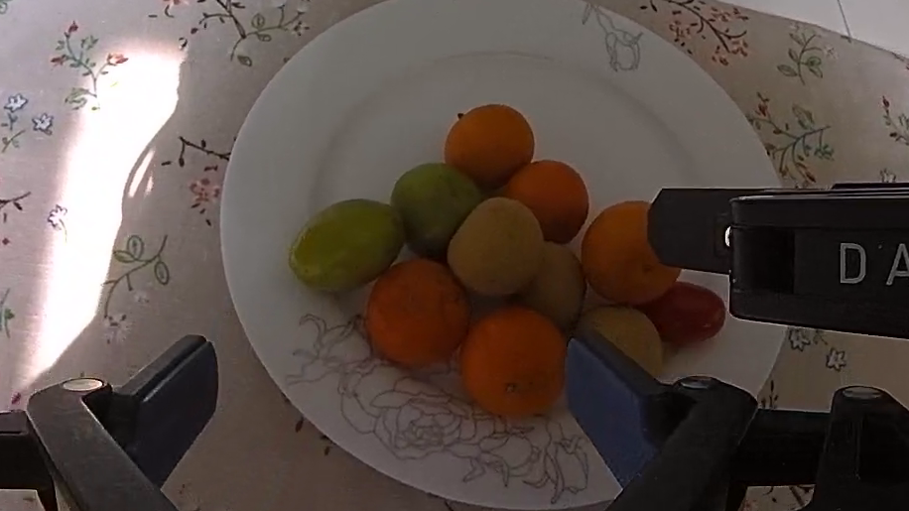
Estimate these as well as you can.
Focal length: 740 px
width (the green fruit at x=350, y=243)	26 mm
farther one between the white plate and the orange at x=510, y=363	the white plate
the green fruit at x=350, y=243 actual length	36 mm
